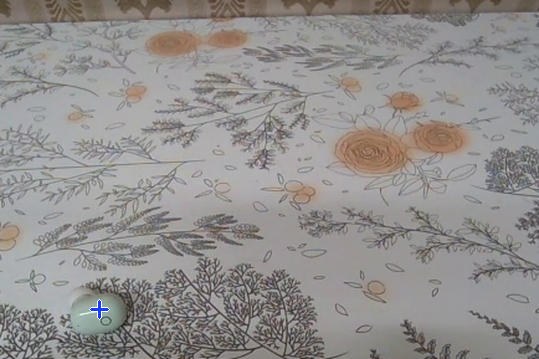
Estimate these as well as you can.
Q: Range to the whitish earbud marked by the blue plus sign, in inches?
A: The whitish earbud marked by the blue plus sign sits about 7 inches away.
